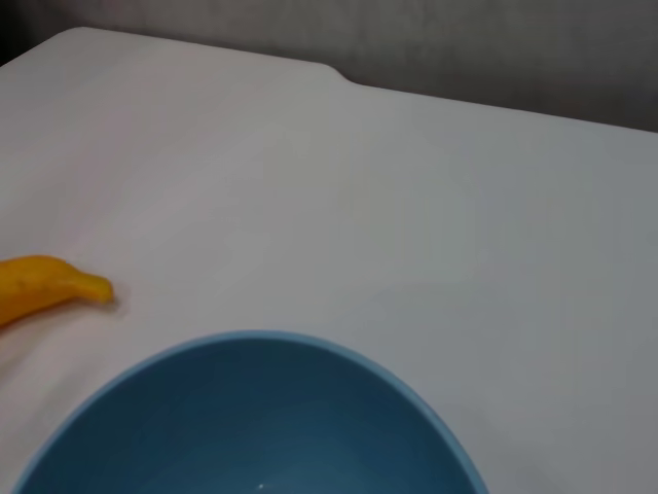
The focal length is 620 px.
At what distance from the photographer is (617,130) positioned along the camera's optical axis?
484 millimetres

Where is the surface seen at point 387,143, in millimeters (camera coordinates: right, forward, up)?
(42, 509, 86)

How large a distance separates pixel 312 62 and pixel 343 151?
16.3 centimetres

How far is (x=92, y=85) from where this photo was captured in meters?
0.637

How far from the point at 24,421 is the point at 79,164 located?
25.0 centimetres

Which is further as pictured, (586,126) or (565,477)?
(586,126)

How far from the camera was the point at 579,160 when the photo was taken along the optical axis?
1.526ft

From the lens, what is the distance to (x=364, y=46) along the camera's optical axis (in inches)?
23.38

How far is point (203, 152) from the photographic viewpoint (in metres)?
0.527

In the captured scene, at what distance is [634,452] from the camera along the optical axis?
30.4 cm

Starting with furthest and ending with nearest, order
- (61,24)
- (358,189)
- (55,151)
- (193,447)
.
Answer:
(61,24) → (55,151) → (358,189) → (193,447)

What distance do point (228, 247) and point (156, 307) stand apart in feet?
0.213

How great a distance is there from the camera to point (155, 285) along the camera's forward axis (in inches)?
16.53

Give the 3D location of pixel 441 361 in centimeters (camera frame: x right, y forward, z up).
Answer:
(6.0, 35.2, -6.4)

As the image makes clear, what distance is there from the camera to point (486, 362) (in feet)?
1.143

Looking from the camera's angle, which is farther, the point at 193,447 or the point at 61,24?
the point at 61,24

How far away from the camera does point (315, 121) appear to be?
544 mm

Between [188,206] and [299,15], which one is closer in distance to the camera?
[188,206]

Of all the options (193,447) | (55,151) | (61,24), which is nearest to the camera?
(193,447)

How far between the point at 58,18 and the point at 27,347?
543 millimetres

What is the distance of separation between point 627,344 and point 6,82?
0.644 metres

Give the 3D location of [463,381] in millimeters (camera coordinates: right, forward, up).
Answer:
(70, 342, -73)
